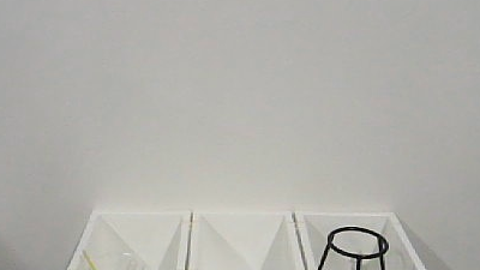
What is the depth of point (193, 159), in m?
0.891
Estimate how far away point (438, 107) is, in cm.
85.9
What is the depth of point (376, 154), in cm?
87.8
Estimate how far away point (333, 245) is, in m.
0.920
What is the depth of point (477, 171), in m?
0.900
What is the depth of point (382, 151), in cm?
87.7
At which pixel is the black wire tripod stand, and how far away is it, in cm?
(357, 243), 92.0 cm
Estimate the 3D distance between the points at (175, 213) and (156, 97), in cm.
18.2
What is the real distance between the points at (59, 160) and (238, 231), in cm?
29.2
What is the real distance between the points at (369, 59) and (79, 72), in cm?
40.6
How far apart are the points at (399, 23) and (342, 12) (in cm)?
8.0
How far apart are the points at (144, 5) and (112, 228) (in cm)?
33.7
